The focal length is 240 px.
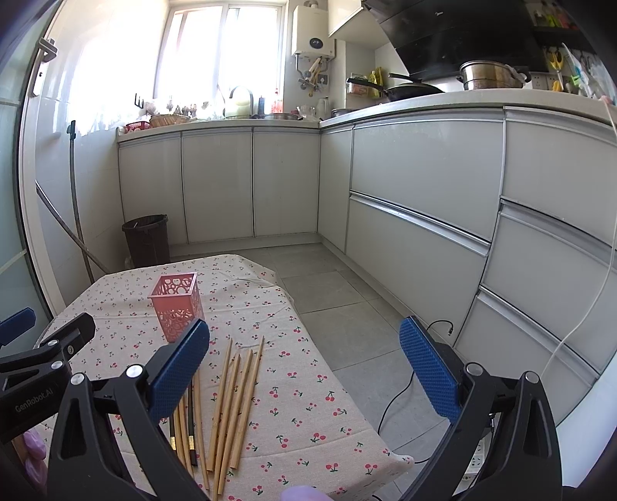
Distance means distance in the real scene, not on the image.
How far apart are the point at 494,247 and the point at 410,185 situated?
347 millimetres

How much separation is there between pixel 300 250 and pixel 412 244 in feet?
2.748

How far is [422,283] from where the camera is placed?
0.691m

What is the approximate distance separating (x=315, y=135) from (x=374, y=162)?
0.587 m

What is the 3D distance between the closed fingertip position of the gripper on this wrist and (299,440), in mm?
203

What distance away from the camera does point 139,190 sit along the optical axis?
1074 mm

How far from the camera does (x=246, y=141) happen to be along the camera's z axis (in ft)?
3.882

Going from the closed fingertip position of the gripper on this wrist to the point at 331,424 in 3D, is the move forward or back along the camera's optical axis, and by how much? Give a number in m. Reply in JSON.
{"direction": "forward", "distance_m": 0.110}

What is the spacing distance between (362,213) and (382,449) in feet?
2.992

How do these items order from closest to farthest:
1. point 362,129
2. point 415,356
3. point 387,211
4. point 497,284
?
point 415,356
point 497,284
point 387,211
point 362,129

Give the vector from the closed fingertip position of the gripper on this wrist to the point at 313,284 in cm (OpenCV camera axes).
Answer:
(4.3, 10.2, 96.2)

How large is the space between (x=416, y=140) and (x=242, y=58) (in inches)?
68.16

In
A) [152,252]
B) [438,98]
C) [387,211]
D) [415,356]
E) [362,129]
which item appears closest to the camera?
[415,356]

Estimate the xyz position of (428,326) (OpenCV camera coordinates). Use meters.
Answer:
(0.400, 0.229, 0.666)

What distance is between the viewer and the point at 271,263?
4.223 feet

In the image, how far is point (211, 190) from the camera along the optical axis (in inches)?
48.28

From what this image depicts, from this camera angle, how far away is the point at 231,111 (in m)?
1.452

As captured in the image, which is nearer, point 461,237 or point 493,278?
point 493,278

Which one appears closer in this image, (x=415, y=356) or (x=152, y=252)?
(x=415, y=356)

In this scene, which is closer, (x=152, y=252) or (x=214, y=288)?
(x=214, y=288)

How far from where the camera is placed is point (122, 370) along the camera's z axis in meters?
0.269

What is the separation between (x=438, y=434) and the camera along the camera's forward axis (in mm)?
387

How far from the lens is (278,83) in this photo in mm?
1565

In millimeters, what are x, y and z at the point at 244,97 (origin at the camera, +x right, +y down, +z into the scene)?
(-428, -1126, 1394)

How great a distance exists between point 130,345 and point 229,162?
110.8 centimetres

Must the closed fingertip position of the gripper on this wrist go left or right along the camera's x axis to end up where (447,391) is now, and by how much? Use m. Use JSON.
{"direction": "right", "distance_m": 0.048}

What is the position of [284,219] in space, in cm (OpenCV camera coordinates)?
(-12.0, -21.8, 143.7)
